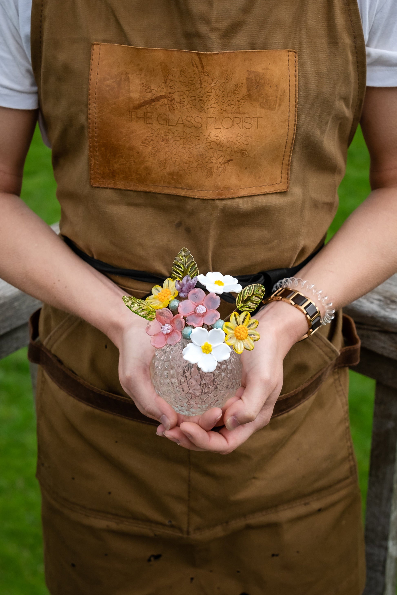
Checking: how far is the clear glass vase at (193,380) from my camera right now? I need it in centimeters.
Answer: about 84.2 cm
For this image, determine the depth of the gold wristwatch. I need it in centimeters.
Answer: about 89.5 cm
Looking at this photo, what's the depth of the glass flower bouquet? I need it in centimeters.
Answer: about 76.6 cm
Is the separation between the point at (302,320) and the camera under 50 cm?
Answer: no
